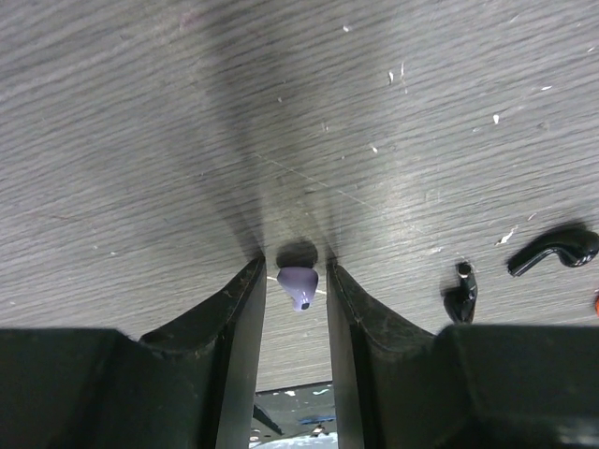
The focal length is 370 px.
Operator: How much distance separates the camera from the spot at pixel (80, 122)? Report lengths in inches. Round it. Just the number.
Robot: 4
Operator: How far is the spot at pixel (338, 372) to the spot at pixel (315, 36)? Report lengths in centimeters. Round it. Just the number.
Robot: 9
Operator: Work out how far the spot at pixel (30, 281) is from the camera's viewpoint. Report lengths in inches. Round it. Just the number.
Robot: 6
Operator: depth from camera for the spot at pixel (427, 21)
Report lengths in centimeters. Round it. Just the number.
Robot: 8
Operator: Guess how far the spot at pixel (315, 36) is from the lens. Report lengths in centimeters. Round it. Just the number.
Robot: 8
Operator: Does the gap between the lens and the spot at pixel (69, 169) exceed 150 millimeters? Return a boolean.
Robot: False
